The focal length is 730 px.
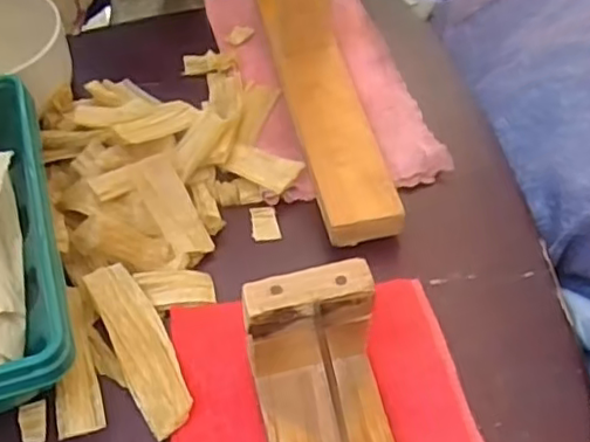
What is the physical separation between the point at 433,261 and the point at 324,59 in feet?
0.55

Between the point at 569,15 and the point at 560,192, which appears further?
the point at 569,15

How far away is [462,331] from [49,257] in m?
0.23

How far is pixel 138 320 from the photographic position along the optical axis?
404mm

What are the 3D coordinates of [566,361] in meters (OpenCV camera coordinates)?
(0.149, 0.078, 0.397)

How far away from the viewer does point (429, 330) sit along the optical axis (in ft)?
1.32

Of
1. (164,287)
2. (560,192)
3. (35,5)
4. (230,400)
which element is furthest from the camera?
(35,5)

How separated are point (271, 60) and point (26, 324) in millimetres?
266

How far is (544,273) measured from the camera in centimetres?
43.3

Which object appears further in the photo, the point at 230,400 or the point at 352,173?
the point at 352,173

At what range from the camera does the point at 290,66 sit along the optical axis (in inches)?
20.41

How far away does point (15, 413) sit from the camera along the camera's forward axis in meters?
0.38

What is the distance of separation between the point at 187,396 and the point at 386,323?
116 millimetres

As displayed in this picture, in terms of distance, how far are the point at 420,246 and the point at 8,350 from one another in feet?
0.81

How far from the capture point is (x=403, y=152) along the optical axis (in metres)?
0.49

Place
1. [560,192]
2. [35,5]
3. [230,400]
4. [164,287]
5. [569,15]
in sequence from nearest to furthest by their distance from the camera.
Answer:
[230,400], [164,287], [560,192], [35,5], [569,15]

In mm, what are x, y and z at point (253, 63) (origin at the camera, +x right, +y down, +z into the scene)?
(-31, -116, 549)

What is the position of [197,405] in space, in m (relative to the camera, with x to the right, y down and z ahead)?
(-0.052, 0.097, 0.377)

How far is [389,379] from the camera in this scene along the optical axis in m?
0.38

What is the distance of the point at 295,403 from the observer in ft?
1.18

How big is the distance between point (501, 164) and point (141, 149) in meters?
0.24

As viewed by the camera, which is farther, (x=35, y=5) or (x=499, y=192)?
(x=35, y=5)

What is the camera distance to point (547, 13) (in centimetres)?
60.9
